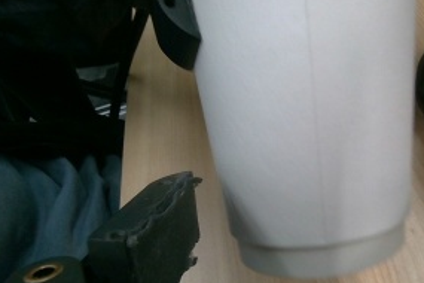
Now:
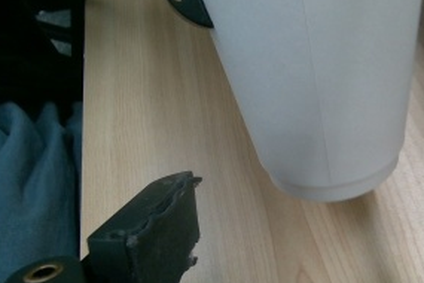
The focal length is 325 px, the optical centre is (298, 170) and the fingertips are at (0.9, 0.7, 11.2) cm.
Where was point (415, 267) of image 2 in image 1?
out of view
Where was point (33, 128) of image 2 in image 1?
[79, 179]
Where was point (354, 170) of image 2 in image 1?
[355, 223]
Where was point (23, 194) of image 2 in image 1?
[72, 235]
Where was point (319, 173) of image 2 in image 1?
[314, 225]
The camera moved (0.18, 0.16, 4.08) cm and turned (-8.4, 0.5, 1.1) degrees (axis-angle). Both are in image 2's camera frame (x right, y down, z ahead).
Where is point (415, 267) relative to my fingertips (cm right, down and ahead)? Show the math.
In image 1: out of view, so can't triangulate
Estimated depth ≈ 15.8 cm
Right of the camera = (x - centre x) * depth / focal length = (415 - 298) * 15.8 / 325 = 5.7 cm
Down from the camera = (y - centre y) * depth / focal length = (267 - 170) * 15.8 / 325 = 4.7 cm
From the fingertips = (right, down, depth) - fingertips = (5.7, 4.7, 15.8) - (0.9, 0.7, 11.2) = (4.8, 4.0, 4.6) cm
Would the fingertips close on that exact spot? no
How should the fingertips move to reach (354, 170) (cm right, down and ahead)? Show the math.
In image 1: (355, 223)
Lens distortion: small
Corrected for the turn = (355, 223) rotated by (8.4, -0.5, -1.1) degrees = (352, 174)
Disparity in y = 174 - 170 = 4 px, too small to triangulate
Estimated depth ≈ 12.2 cm
Right of the camera = (x - centre x) * depth / focal length = (354 - 298) * 12.2 / 325 = 2.1 cm
Down from the camera = (y - centre y) * depth / focal length = (170 - 170) * 12.2 / 325 = 0.0 cm
From the fingertips = (right, down, depth) - fingertips = (2.1, 0.0, 12.2) - (0.9, 0.7, 11.2) = (1.2, -0.7, 1.0) cm
Would the fingertips close on that exact spot? maybe
